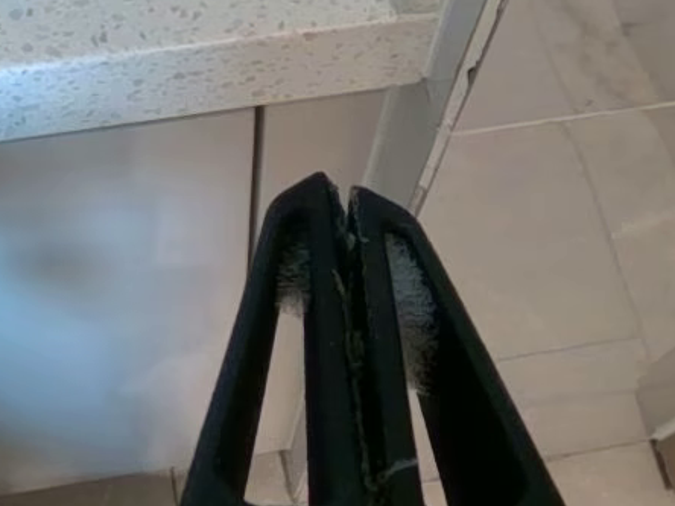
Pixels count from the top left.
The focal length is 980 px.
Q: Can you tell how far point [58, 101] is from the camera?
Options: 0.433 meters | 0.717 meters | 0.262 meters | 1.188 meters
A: 0.262 meters
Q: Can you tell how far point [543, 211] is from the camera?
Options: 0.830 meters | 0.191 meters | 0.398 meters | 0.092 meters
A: 0.398 meters
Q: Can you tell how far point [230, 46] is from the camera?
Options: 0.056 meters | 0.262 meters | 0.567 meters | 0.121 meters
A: 0.262 meters
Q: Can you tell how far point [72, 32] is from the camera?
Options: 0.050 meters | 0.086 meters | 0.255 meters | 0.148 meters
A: 0.255 meters
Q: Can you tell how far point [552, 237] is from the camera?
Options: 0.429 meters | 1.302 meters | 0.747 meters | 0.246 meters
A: 0.429 meters
